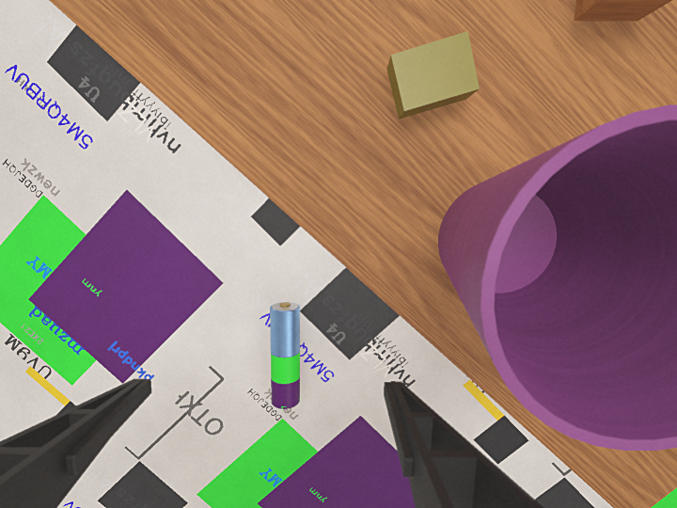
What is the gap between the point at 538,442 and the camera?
7.36 inches

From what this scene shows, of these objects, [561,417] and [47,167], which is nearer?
[561,417]

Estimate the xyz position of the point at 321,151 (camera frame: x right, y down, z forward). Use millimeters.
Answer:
(-8, -47, 164)

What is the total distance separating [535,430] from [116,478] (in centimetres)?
23.0

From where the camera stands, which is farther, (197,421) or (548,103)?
(197,421)

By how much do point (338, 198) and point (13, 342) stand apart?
0.19 meters

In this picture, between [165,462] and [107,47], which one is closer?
[107,47]

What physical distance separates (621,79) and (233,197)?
7.11 inches

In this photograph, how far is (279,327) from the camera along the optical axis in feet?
0.54

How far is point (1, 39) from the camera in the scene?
0.529ft

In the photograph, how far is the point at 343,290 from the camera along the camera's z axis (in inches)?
6.94

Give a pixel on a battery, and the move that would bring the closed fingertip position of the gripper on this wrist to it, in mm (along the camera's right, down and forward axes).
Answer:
(285,355), offset (-1, 2, 46)

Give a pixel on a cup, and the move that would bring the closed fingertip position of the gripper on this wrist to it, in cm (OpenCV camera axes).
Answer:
(580, 280), offset (12.3, -3.4, 2.4)

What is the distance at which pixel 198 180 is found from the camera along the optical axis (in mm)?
169

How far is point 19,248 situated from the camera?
7.00 inches

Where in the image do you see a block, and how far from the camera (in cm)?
(432, 75), 14.2 cm

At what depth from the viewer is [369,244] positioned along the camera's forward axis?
0.17 metres

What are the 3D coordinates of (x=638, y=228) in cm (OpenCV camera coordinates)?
(10.3, -0.9, 12.2)

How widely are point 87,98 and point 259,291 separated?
0.390 feet

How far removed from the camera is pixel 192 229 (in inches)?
6.82
